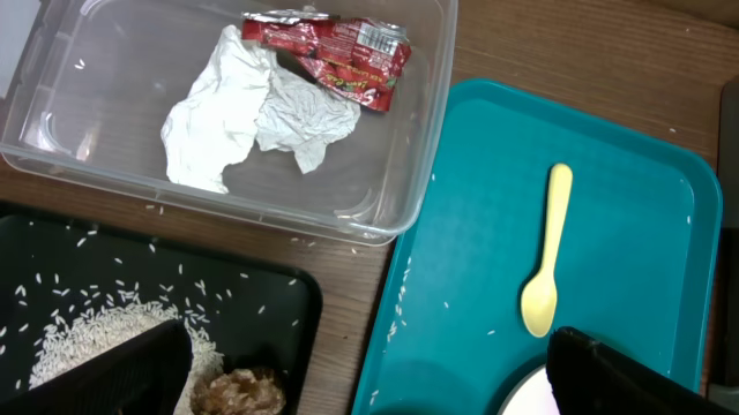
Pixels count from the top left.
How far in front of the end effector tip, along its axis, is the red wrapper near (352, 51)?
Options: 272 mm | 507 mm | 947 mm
272 mm
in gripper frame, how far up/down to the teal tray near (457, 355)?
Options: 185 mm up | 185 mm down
185 mm down
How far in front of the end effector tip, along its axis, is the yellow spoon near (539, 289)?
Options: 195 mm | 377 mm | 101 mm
195 mm
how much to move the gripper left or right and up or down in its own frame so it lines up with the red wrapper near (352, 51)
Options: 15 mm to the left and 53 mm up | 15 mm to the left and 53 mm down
15 mm to the left and 53 mm up
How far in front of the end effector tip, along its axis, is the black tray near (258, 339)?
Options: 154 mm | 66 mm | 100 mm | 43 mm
154 mm
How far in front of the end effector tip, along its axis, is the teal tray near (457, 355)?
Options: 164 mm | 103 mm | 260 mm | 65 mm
164 mm
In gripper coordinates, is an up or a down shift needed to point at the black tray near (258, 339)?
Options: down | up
down
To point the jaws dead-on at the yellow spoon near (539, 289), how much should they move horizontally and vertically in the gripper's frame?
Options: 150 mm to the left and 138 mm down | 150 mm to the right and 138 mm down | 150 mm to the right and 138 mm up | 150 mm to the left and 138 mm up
150 mm to the right and 138 mm down
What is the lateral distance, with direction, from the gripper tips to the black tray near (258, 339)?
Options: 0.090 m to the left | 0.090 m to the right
0.090 m to the left
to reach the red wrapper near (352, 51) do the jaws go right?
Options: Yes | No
No
